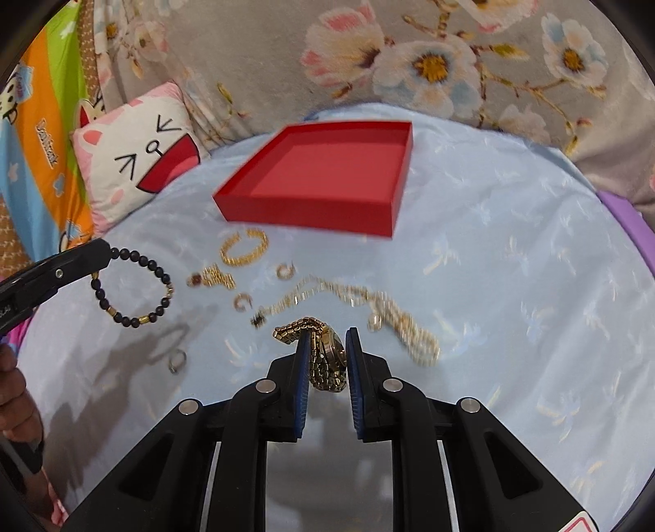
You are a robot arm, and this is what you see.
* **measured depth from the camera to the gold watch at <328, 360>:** 4.2 inches.
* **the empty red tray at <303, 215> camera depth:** 11.2 inches.
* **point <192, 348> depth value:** 8.0 inches.
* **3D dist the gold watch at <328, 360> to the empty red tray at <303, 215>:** 8.2 inches.
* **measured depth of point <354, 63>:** 14.4 inches.
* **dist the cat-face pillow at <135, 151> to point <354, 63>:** 20.8 inches.
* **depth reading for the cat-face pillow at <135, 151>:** 16.6 inches.
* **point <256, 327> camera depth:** 8.4 inches.
